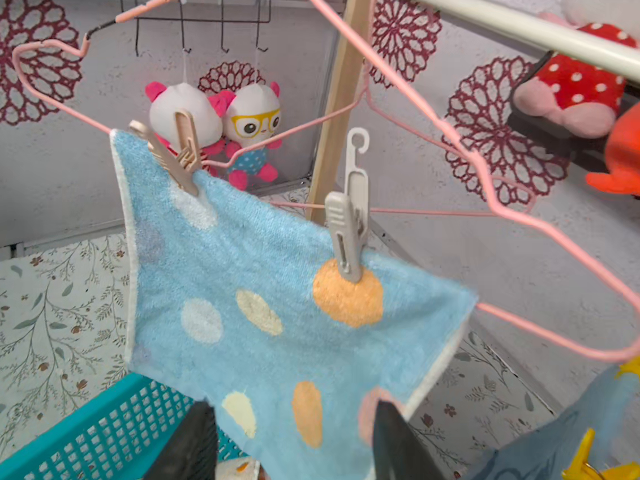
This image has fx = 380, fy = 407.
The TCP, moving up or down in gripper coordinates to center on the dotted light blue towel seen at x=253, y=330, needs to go 4.9 in down.
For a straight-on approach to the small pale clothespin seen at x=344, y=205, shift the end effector 0.9 in to the right and 0.4 in up.
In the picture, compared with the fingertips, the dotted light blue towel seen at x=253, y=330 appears higher.
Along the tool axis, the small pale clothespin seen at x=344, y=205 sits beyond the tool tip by 3.8 in.
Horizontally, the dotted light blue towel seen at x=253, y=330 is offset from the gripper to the left.
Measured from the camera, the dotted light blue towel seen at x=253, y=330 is 11.8 in away.
